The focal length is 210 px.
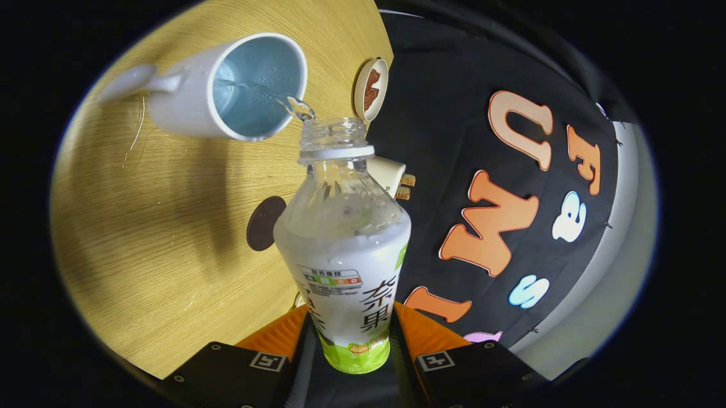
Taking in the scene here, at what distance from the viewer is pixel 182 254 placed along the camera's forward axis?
0.19 m

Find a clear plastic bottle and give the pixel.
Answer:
[343,247]

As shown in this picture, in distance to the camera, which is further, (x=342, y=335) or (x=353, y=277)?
(x=342, y=335)

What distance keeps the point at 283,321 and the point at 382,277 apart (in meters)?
0.08

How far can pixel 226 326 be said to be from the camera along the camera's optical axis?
0.927ft

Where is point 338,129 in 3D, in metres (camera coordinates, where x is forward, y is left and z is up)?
(0.080, 0.010, 0.035)

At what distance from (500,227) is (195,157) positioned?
817 millimetres

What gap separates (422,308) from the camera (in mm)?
713

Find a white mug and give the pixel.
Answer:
[230,91]

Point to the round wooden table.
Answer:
(150, 235)

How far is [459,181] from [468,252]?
0.924 feet

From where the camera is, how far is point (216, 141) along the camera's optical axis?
20.2 cm

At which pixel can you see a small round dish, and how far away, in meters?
(371,89), 0.521 meters

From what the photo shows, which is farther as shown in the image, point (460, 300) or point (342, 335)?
point (460, 300)

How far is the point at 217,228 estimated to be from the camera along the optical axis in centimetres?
24.6

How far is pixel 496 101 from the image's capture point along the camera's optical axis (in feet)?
1.87

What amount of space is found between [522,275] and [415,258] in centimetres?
48.6

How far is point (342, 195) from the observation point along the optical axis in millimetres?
84

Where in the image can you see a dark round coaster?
(264, 223)

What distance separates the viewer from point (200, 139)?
0.18 m

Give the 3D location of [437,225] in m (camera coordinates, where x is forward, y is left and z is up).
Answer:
(0.664, -0.249, -0.079)
